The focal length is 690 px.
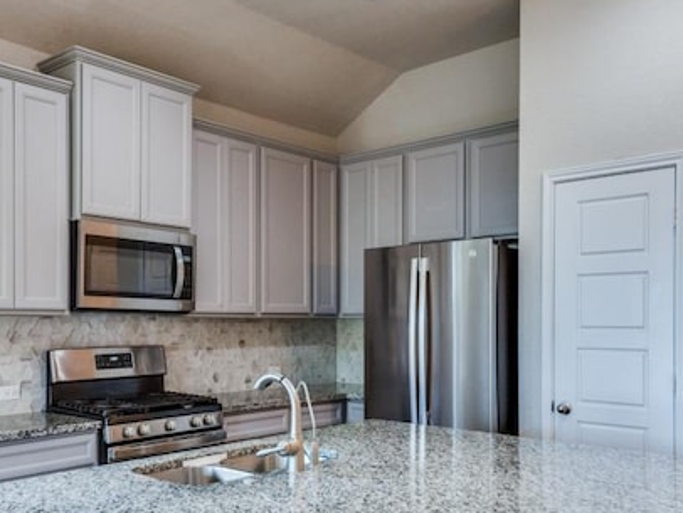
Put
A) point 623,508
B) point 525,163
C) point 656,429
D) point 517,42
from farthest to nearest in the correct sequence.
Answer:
point 517,42 → point 525,163 → point 656,429 → point 623,508

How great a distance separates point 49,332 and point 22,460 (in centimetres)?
87

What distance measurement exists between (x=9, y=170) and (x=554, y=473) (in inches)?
99.8

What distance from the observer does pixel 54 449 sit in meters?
2.81

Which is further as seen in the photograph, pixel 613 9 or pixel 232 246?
pixel 232 246

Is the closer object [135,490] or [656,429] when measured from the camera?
[135,490]

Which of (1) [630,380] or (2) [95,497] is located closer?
(2) [95,497]

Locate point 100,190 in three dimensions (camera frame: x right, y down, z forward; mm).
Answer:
(-1169, -316, 3299)

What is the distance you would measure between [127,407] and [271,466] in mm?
1215

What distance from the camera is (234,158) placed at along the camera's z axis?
13.7 feet

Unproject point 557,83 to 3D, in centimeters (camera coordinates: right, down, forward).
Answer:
(106, -84, 350)

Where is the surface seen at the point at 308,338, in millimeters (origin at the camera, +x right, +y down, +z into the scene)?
(-242, 604, 4974)

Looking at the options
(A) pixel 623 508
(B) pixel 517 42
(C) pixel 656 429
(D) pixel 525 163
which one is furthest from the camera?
(B) pixel 517 42

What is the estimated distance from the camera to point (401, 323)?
3790 millimetres

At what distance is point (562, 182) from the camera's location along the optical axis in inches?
135

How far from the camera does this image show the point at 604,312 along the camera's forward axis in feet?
10.6

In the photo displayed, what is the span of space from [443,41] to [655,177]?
5.65 ft

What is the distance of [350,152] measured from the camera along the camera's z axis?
5179 mm

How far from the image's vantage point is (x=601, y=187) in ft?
10.8

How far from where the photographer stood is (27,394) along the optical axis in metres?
3.28

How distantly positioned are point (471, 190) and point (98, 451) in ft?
8.34

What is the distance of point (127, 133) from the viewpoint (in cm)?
342

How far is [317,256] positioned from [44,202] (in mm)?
1983
